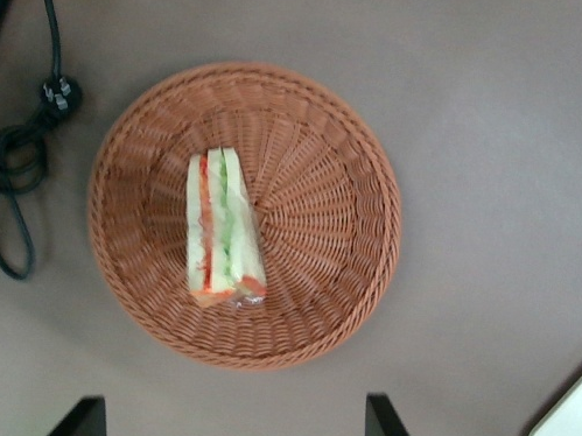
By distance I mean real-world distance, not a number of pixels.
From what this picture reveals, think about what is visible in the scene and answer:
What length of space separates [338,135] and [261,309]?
7.75 inches

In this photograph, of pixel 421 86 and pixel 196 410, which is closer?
pixel 421 86

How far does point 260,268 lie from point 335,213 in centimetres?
10.1

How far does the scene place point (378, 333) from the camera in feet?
1.61

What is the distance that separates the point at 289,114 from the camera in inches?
17.08

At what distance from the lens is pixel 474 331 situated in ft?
1.58

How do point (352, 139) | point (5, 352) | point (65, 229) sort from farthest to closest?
point (5, 352), point (65, 229), point (352, 139)

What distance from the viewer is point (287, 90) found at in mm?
414

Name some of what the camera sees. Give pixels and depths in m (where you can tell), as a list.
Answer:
- basket (320,311): 0.466 m
- sandwich (223,227): 0.403 m
- coiled black cable (14,177)

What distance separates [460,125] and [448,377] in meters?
0.27

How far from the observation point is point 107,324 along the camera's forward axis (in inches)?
20.06

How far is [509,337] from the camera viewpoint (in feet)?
1.58

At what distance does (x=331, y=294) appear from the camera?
46.5 centimetres

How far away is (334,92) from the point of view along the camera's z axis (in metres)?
0.45

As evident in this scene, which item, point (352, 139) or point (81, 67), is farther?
point (81, 67)

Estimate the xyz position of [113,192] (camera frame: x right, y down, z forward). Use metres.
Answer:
(-0.168, -0.024, 0.433)

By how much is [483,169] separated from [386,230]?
0.12 m

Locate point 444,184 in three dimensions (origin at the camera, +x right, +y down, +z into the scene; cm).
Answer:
(15.6, -3.4, 45.6)
